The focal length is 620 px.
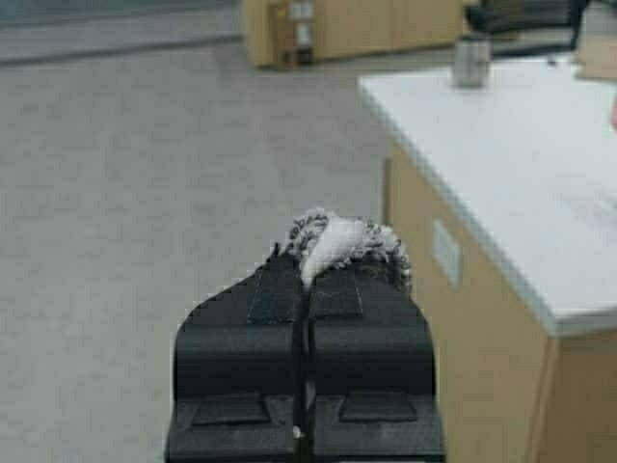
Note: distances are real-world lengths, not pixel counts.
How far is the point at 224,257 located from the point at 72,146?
1510 mm

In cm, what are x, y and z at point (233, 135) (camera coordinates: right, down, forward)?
(-53.5, -44.7, 333.9)

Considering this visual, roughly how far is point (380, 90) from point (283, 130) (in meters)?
2.00

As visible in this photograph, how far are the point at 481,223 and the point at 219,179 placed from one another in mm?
2159

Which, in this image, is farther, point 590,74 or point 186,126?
point 186,126

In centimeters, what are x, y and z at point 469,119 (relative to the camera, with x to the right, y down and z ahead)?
(26.7, -19.6, 122.2)

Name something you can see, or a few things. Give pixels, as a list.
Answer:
- cloth (338, 241)

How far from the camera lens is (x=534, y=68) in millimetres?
1479

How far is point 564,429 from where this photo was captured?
2.766 feet

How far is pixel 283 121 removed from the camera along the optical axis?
347.8 centimetres

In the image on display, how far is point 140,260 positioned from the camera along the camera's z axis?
7.661 ft

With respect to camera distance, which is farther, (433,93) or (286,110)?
(286,110)

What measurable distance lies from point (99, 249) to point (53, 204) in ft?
1.69

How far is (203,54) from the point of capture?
474.3 centimetres

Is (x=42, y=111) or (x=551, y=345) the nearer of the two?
(x=551, y=345)

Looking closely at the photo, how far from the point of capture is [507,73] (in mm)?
1454

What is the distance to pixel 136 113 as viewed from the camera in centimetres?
371.8

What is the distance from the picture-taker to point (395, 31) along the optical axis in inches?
173.30
